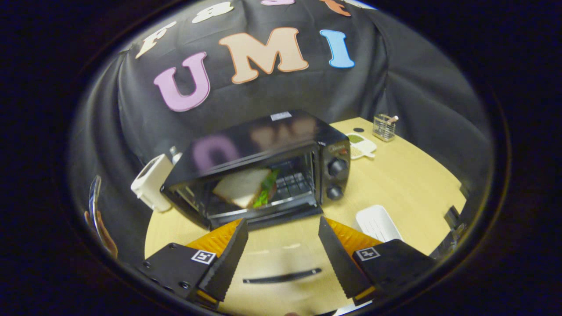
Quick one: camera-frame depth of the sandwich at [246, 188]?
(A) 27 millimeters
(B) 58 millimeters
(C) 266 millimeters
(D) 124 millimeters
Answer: (C) 266 millimeters
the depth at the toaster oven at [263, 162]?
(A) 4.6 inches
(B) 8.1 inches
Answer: (B) 8.1 inches
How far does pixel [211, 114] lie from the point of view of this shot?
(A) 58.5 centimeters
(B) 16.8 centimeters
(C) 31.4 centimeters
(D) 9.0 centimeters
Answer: (A) 58.5 centimeters
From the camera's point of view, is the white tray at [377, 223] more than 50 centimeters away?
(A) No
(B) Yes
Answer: (A) No
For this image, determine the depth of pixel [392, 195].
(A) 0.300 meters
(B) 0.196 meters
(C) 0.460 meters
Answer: (A) 0.300 meters
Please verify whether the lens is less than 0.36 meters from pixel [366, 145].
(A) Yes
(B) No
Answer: (B) No
